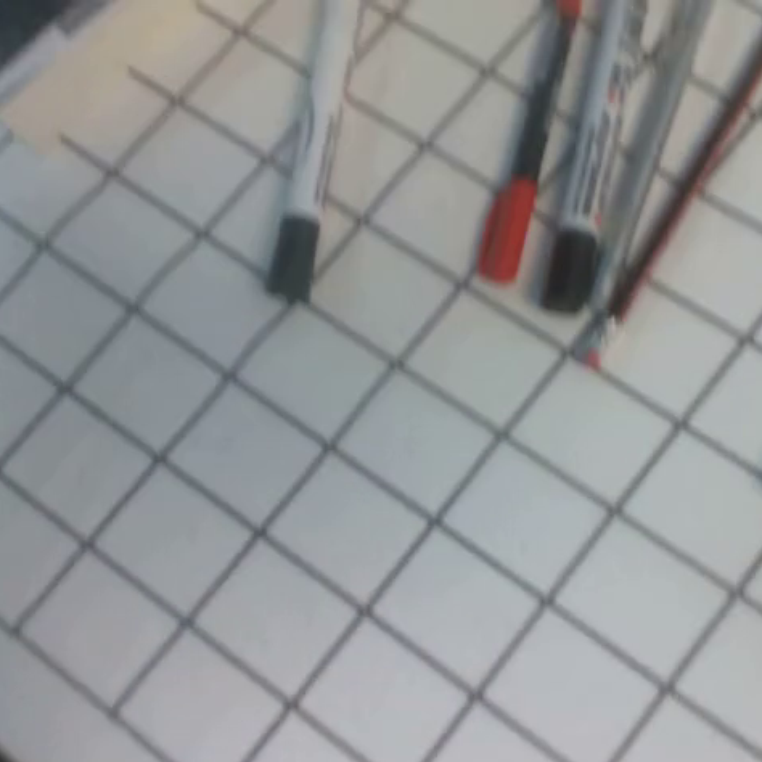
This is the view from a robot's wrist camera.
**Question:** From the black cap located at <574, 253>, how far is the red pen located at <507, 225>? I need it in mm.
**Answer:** ~28 mm

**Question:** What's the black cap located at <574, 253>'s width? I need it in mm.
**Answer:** ~17 mm

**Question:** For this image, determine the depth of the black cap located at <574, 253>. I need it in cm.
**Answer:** ~35.1 cm

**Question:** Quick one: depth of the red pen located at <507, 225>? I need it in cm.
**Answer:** ~36.0 cm

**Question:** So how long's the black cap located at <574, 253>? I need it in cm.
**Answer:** ~3.1 cm

